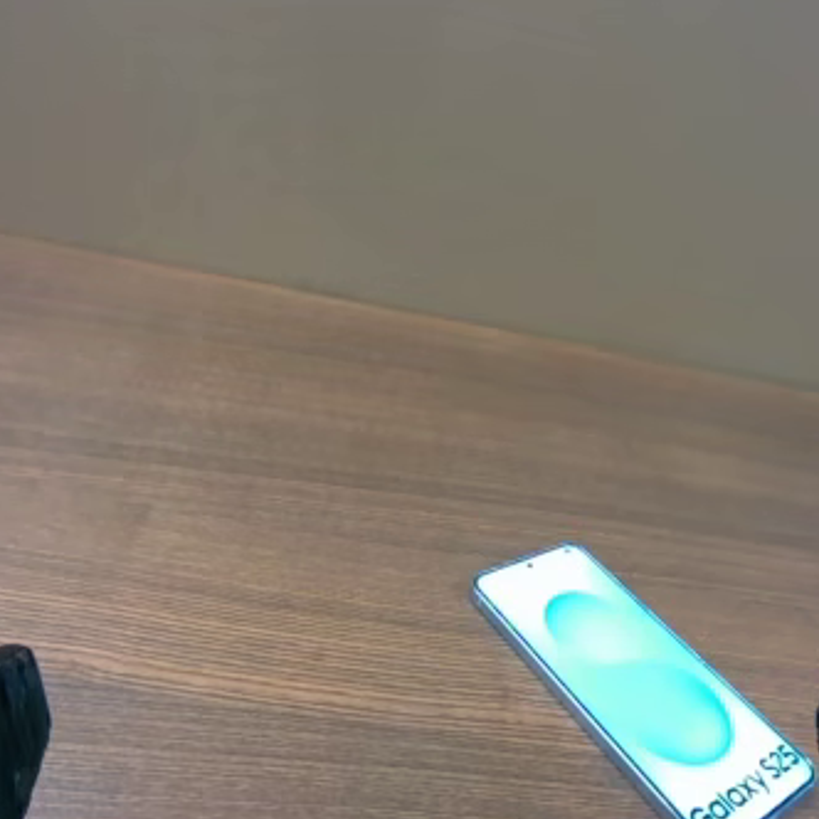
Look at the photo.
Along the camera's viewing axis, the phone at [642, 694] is three hundred twenty-seven millimetres out.
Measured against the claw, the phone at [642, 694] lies right.
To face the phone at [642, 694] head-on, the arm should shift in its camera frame down.
